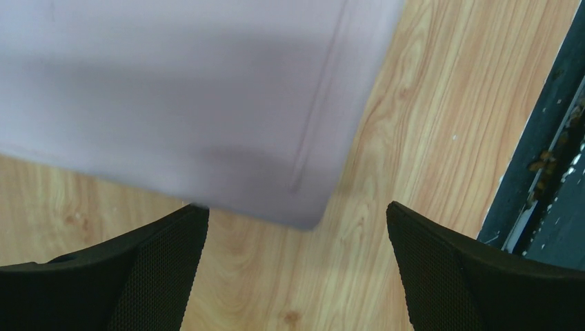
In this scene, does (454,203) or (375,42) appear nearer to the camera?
(375,42)

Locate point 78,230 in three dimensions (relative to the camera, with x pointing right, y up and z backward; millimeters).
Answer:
(-155, -44, -208)

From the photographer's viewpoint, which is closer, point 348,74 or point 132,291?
point 132,291

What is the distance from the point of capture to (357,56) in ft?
0.515

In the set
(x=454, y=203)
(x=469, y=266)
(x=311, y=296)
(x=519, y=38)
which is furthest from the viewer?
(x=311, y=296)

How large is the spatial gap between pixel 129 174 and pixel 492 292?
7.66 inches

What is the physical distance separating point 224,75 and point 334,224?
115mm

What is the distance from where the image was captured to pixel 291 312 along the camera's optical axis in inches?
9.12

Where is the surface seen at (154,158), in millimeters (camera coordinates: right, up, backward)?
(-88, 6, -182)

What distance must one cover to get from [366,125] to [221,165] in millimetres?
90

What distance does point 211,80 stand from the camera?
16.4 cm

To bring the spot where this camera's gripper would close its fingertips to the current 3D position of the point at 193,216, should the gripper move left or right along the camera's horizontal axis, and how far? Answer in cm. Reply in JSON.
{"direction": "left", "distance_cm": 4.4}

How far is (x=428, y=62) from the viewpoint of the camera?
0.517 ft

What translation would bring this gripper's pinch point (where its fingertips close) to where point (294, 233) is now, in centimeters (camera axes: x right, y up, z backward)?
(-0.1, -2.6, -5.4)

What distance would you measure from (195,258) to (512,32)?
0.628 feet

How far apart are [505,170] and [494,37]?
79mm

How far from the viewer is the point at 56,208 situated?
7.91 inches

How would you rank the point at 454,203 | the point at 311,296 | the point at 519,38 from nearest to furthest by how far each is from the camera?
the point at 519,38
the point at 454,203
the point at 311,296

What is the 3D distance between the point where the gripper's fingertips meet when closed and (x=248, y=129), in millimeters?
55

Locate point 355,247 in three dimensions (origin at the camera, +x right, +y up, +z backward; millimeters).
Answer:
(40, -55, -206)

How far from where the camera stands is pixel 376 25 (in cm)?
15.0

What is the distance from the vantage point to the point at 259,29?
0.504ft

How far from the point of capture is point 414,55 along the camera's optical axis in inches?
6.16

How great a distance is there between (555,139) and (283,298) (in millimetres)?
211

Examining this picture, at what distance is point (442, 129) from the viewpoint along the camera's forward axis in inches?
6.75

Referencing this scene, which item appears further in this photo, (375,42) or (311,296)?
(311,296)

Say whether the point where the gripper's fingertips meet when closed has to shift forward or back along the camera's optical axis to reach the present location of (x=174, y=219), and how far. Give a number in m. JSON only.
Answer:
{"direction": "back", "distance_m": 0.035}
